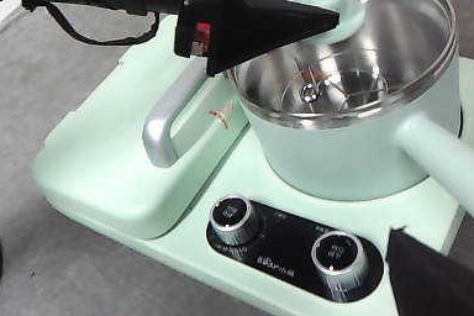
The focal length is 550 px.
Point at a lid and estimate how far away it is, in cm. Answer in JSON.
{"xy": [390, 47], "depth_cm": 40.4}
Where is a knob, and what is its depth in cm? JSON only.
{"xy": [235, 220], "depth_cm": 40.5}
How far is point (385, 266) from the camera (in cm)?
35.9
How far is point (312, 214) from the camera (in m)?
0.406
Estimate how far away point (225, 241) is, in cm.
41.0
